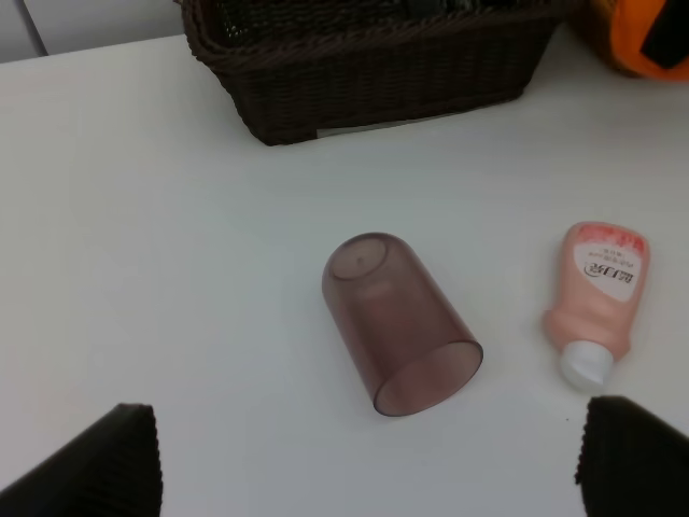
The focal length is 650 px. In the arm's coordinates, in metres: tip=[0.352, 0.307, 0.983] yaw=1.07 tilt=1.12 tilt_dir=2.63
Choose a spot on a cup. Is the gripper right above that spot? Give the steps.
Cup: pixel (397, 323)
Where the gripper would land: below the picture
Offset right in the picture ~ 0.026 m
Offset up in the picture ~ 0.135 m
Picture right, in the arm's axes = (cos(yaw), sin(yaw)) = (cos(1.07), sin(1.07)) = (0.480, 0.877)
Picture up, in the arm's axes = (-sin(yaw), cos(yaw)) = (-0.877, 0.480)
Move = offset right * picture right + offset up * picture up = 0.026 * (0.480, 0.877) + 0.135 * (-0.877, 0.480) = (-0.106, 0.088) m
Goal = tip + move = (0.352, 0.307) + (-0.106, 0.088) = (0.246, 0.395) m
Distance to move = sqrt((-0.106)**2 + 0.088**2) = 0.138 m
Lined up (within 0.02 m)? 0.138 >= 0.02, so no
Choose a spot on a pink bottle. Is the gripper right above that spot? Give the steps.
Pink bottle: pixel (594, 303)
Where the gripper would land: below the picture
Offset right in the picture ~ 0.137 m
Offset up in the picture ~ 0.160 m
Picture right, in the arm's axes = (cos(yaw), sin(yaw)) = (cos(1.07), sin(1.07)) = (0.480, 0.877)
Picture up, in the arm's axes = (-sin(yaw), cos(yaw)) = (-0.877, 0.480)
Move = offset right * picture right + offset up * picture up = 0.137 * (0.480, 0.877) + 0.160 * (-0.877, 0.480) = (-0.075, 0.197) m
Goal = tip + move = (0.352, 0.307) + (-0.075, 0.197) = (0.277, 0.504) m
Distance to move = sqrt((-0.075)**2 + 0.197**2) = 0.211 m
Lined up (within 0.02 m)? 0.211 >= 0.02, so no
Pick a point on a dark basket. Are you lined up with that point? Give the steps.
Dark basket: pixel (377, 65)
Where the gripper would land: below the picture
Offset right in the picture ~ 0.021 m
Offset up in the picture ~ 0.340 m
Picture right, in the arm's axes = (cos(yaw), sin(yaw)) = (cos(1.07), sin(1.07)) = (0.480, 0.877)
Picture up, in the arm's axes = (-sin(yaw), cos(yaw)) = (-0.877, 0.480)
Move = offset right * picture right + offset up * picture up = 0.021 * (0.480, 0.877) + 0.340 * (-0.877, 0.480) = (-0.288, 0.182) m
Goal = tip + move = (0.352, 0.307) + (-0.288, 0.182) = (0.064, 0.489) m
Distance to move = sqrt((-0.288)**2 + 0.182**2) = 0.341 m
Lined up (within 0.02 m)? 0.341 >= 0.02, so no
